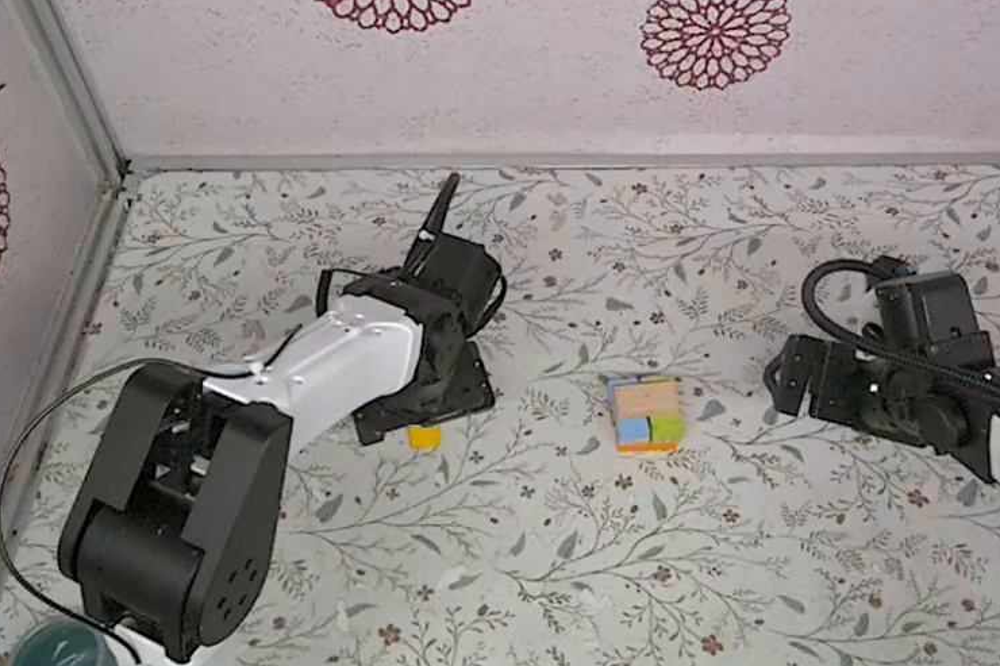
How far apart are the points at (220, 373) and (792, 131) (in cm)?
90.3
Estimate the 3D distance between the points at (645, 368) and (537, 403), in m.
0.121
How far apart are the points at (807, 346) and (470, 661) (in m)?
0.392
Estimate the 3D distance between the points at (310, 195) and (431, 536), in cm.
47.2
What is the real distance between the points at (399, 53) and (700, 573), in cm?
65.8
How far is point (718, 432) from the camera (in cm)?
100.3
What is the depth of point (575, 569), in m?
0.914
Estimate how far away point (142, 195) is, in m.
1.217
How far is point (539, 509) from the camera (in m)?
0.954
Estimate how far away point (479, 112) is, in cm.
124.0
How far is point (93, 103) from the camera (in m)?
1.199
